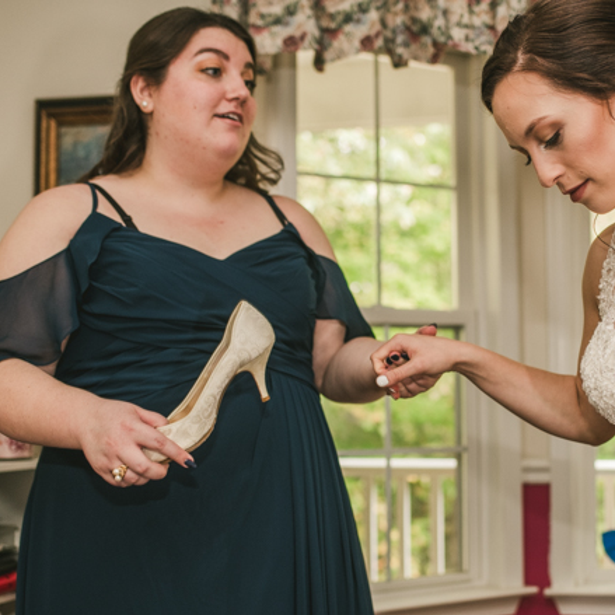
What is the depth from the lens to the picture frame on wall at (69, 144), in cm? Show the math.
Edge pixels: (71, 97), (71, 183)
Physical size parallel to the image plane ≈ 28.6 cm
Size in the image = 183 − 97 = 86 px
Focal length ≈ 770 px
Depth = focal length × physical size ÷ size in the image = 770 × 28.6 ÷ 86 = 256.1 cm
